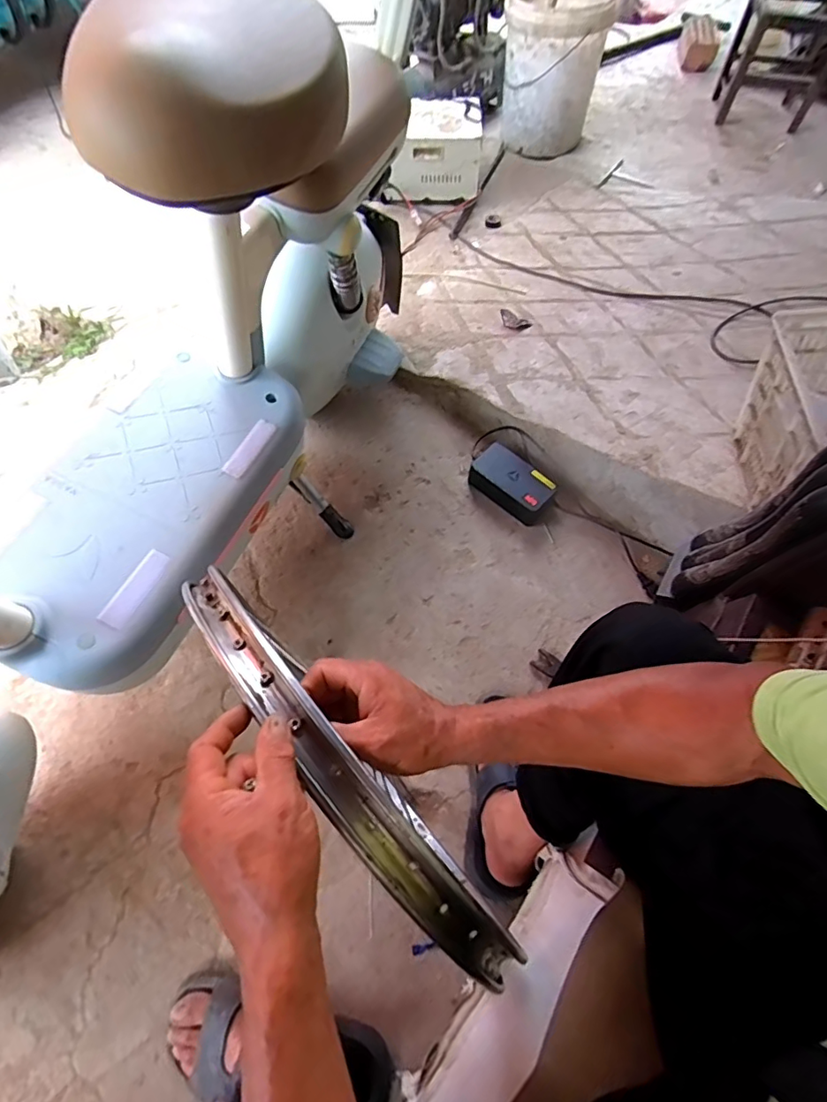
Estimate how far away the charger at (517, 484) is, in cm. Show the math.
Edges: (474, 457), (548, 509)
True span ≈ 18.0 cm
Apparent span = sqrt((548 - 474)^2 + (509 - 457)^2) = 90 px
Focal length ≈ 520 px
Depth = focal length * true span / apparent span = 520 * 18.0 / 90 = 104.0 cm
